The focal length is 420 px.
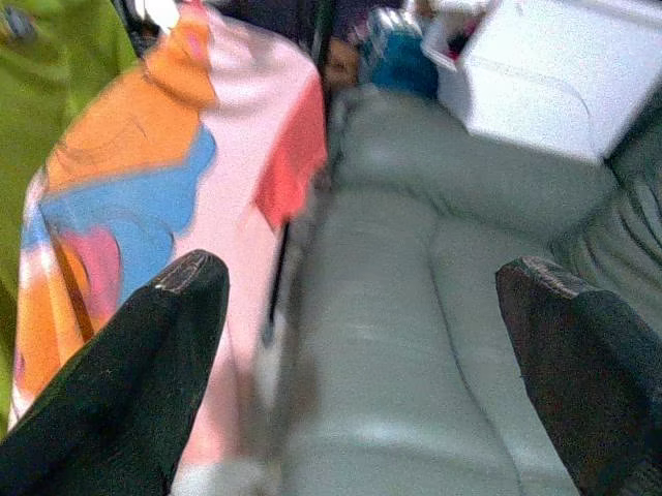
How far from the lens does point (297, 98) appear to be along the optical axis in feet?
1.552

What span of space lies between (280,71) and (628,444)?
453mm

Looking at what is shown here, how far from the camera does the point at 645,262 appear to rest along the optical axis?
724 millimetres

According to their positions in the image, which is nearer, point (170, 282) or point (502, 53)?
point (170, 282)

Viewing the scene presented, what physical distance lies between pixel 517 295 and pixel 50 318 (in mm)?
387

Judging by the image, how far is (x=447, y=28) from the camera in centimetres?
95.3

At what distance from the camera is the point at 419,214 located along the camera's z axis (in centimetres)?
86.0

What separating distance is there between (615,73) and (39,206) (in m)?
0.999

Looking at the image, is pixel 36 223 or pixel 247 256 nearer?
pixel 36 223

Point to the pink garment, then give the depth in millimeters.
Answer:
(156, 206), 395 millimeters

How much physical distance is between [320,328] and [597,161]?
75.4 centimetres

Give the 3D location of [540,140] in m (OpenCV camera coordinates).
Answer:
(0.454, -0.224, 0.908)

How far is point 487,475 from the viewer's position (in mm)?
458

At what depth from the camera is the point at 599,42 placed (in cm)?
81.7

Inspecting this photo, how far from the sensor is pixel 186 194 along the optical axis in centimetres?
41.2

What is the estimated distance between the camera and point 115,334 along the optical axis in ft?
0.217

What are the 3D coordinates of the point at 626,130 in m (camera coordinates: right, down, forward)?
(0.631, -0.241, 0.894)

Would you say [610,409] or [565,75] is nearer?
[610,409]
